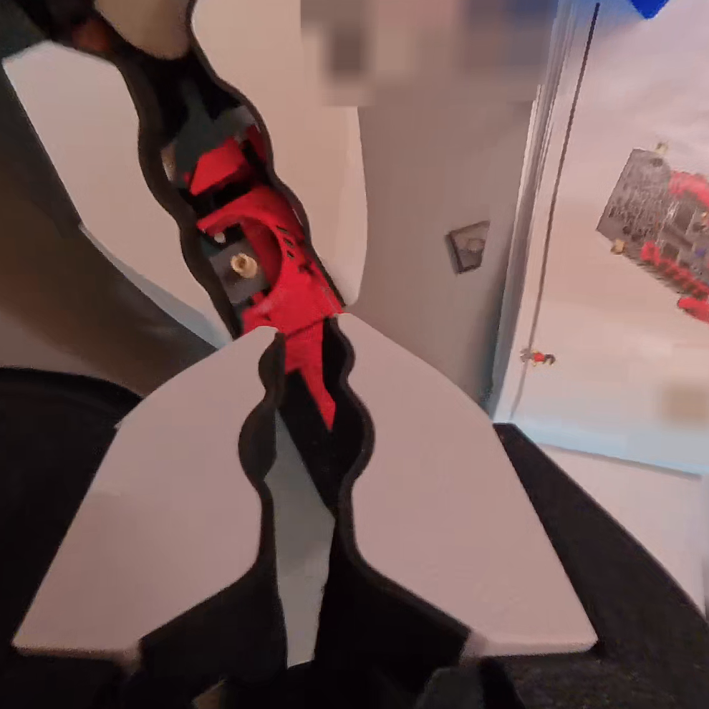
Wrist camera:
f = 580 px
Input: Give the depth of the surface at (333, 643) relative to the camera. No need to be exact.
Output: 22 centimeters
Input: Of the surface at (220, 633) and the surface at (424, 203), which lies nearer to the camera?
Output: the surface at (220, 633)
Input: Please tell me the depth of the surface at (490, 515) as seen from the camera. No need to be exact.
Output: 8 centimeters
Input: ok so the surface at (657, 620) and the surface at (260, 420), which one is further away from the camera in this shot
Output: the surface at (260, 420)
Input: Estimate, in the real 3D scene, the distance from the surface at (220, 633) to the surface at (260, 420). No need to be exact.
Output: 4 centimeters
Input: If I'm looking through this camera, how far away is the surface at (504, 621)? No need to be exact.
Output: 7 centimeters
